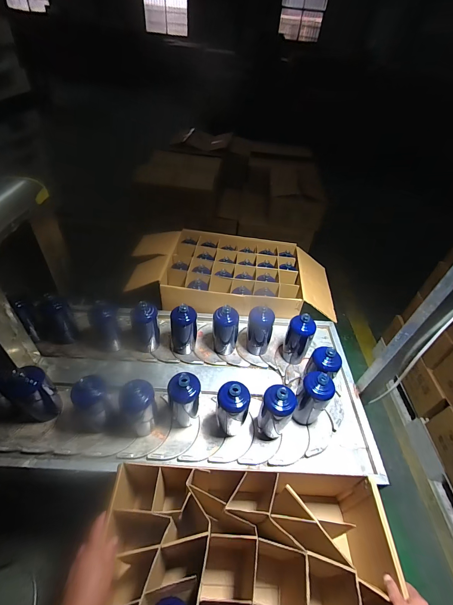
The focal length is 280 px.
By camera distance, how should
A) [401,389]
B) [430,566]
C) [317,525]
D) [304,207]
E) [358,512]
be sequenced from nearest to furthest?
[317,525], [358,512], [430,566], [401,389], [304,207]

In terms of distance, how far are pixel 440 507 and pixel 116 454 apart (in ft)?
4.914

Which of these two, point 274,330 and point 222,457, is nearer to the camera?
point 222,457

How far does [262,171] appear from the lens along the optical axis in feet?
7.073

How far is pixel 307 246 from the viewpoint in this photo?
77.60 inches

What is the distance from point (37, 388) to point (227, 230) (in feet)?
4.970

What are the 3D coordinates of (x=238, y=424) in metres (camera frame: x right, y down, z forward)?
(0.033, 0.327, 0.755)

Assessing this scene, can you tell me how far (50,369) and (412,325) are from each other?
1.020m

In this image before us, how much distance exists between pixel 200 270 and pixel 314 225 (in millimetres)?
1109

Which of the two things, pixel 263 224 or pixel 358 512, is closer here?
pixel 358 512

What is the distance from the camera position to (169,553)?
2.048ft

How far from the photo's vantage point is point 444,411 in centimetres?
133.3

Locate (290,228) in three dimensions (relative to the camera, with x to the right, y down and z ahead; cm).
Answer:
(43.4, -50.5, 191.1)

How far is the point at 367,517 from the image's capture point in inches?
24.29

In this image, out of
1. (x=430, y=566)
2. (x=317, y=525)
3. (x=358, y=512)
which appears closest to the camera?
(x=317, y=525)

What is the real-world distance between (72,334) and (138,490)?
20.65 inches

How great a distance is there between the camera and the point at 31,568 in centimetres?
114.0

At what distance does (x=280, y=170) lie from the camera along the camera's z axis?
2059mm

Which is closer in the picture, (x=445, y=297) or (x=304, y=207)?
(x=445, y=297)

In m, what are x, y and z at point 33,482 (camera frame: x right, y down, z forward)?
(-0.858, 0.801, 1.250)

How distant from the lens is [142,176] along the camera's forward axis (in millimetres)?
2072

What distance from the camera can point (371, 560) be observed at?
1.961 ft

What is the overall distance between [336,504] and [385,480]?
14.5cm
